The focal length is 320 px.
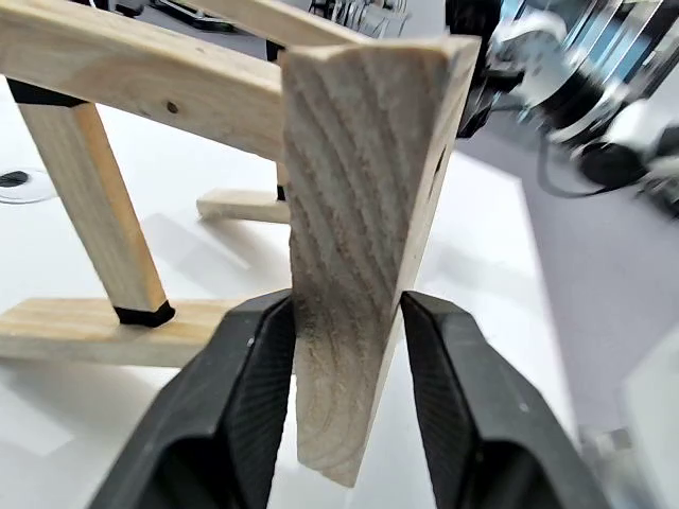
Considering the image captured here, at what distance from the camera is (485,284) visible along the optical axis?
1.238 ft

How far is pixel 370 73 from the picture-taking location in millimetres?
63

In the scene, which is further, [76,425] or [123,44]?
[76,425]

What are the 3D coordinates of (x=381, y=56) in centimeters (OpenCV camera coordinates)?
(0.7, -4.2, 6.1)

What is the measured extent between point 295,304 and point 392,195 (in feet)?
0.134

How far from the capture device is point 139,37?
0.322 ft

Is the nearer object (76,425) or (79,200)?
(79,200)

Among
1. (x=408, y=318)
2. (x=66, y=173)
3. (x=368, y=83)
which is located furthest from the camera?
(x=66, y=173)

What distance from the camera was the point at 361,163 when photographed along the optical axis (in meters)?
0.071

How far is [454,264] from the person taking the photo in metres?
0.390

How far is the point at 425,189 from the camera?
8.1 centimetres

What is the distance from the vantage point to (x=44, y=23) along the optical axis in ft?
0.299

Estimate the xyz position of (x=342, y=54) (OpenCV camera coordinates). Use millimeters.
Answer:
(-1, -43, 62)

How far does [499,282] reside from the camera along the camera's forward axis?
0.385m

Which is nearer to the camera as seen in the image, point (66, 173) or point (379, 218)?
point (379, 218)

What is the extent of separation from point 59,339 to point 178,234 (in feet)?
0.492

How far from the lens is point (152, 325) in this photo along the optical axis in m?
0.171

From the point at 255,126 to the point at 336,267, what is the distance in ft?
0.177

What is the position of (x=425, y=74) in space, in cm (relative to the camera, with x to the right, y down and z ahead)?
(1.5, -3.9, 6.1)

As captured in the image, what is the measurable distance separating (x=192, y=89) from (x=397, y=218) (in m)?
0.077

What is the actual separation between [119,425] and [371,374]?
0.172 metres

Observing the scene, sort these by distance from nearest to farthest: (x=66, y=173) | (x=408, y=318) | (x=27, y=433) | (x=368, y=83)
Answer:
(x=368, y=83) < (x=408, y=318) < (x=66, y=173) < (x=27, y=433)

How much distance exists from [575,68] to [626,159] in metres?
0.110
